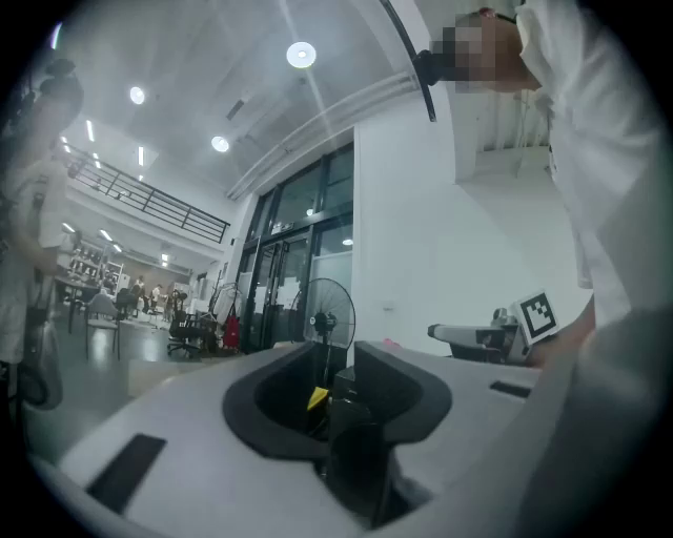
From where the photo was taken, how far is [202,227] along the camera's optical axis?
409.0 centimetres

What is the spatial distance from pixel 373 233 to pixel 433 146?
1.41m

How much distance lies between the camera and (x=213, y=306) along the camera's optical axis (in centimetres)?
292.5

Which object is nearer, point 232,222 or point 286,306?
point 286,306

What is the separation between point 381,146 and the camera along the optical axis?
200.0cm

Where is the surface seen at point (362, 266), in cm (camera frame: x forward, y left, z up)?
(164.0, -27.6, 0.3)

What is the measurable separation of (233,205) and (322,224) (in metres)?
4.49

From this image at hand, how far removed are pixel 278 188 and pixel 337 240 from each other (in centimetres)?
303.1

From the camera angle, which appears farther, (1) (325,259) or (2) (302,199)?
(2) (302,199)

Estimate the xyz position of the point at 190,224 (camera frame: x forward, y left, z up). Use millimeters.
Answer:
(3786, 4433, 1298)

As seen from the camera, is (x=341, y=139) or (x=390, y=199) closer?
(x=390, y=199)

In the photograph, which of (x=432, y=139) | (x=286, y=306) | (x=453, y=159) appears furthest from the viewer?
(x=286, y=306)

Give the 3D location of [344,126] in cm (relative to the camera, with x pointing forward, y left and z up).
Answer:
(276.3, -18.4, 301.8)

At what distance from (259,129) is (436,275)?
16.154 feet

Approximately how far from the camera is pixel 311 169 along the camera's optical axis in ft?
11.90

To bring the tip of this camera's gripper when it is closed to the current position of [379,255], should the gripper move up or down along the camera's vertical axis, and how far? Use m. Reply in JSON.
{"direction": "up", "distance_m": 0.162}

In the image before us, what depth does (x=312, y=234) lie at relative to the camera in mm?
2657

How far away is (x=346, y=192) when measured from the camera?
2.69m

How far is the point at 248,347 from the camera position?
293.4cm

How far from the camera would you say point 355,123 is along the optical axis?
2591mm

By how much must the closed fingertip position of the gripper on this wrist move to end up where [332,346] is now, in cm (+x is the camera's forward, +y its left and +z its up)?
(175.6, 4.6, -94.7)

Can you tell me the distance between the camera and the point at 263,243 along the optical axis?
11.795 feet

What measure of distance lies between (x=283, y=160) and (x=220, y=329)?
14.787 ft

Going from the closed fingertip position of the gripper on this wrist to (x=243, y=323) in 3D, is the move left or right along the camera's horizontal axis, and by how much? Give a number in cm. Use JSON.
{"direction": "left", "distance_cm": 207.2}

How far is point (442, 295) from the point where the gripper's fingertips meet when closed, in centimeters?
136.0

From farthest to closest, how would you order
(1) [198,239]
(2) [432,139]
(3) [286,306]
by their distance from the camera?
(1) [198,239] → (3) [286,306] → (2) [432,139]

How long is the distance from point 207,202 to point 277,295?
433.6cm
